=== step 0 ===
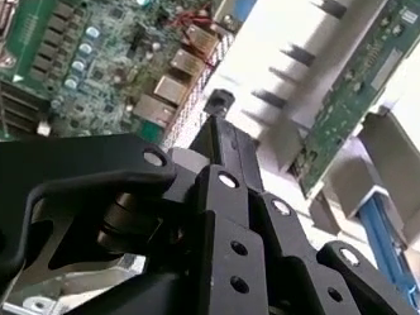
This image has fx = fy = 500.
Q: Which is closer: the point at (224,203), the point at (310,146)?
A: point at (224,203)
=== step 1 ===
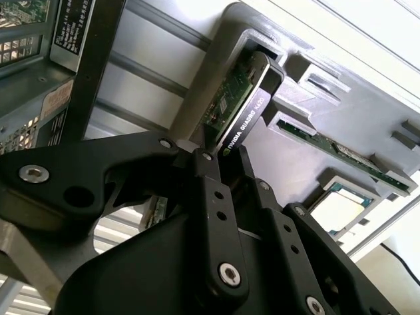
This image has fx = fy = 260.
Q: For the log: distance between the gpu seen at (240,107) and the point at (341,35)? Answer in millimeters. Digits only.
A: 112
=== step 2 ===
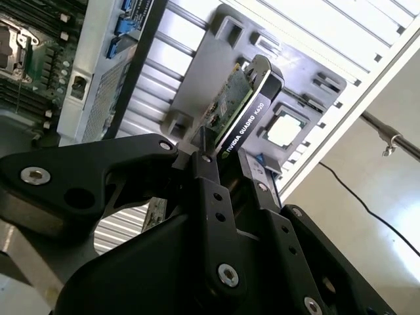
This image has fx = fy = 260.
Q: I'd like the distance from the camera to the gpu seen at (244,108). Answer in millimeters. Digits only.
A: 130
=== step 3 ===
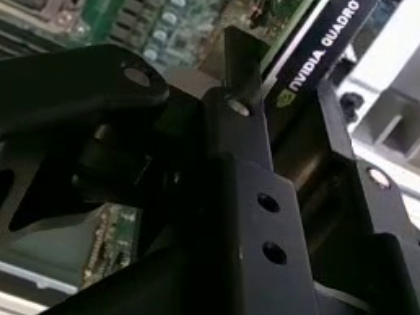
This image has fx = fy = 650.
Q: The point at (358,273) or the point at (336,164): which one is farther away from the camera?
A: point at (336,164)
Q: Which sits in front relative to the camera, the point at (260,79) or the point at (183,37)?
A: point at (260,79)
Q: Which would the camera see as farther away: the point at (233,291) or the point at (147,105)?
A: point at (147,105)
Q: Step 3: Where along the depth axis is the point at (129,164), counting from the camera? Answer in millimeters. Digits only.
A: 107
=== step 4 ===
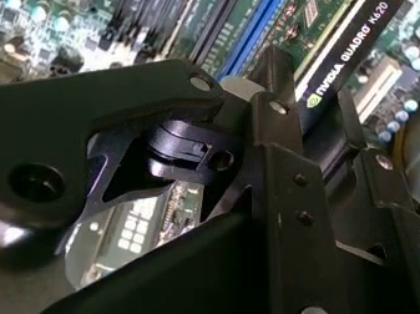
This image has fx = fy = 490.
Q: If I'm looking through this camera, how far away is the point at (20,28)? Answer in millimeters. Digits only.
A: 291
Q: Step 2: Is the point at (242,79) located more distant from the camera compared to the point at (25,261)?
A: Yes.
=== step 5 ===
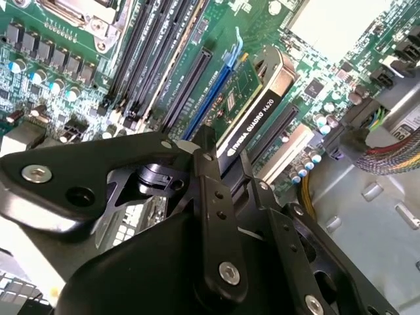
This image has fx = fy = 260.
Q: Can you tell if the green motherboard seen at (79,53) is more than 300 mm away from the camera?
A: No.
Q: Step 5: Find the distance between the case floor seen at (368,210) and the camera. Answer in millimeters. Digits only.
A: 181
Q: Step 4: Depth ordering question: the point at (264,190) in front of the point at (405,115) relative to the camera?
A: Yes.
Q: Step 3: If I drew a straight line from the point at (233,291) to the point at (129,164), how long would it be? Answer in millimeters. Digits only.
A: 39
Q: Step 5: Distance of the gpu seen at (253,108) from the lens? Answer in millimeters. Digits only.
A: 125
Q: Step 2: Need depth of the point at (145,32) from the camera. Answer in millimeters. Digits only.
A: 332
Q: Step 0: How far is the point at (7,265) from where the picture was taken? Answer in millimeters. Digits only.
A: 68
